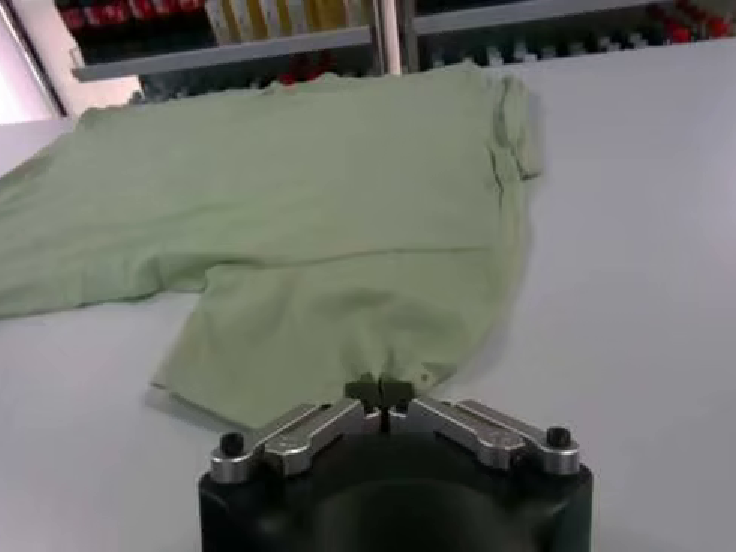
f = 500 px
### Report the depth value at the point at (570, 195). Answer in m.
around 0.358 m

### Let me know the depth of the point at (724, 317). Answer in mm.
around 251 mm

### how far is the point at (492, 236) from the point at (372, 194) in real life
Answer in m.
around 0.109 m

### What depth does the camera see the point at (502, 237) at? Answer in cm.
around 33.0 cm

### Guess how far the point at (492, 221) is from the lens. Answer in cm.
around 34.5 cm

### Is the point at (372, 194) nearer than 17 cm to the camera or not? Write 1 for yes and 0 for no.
0

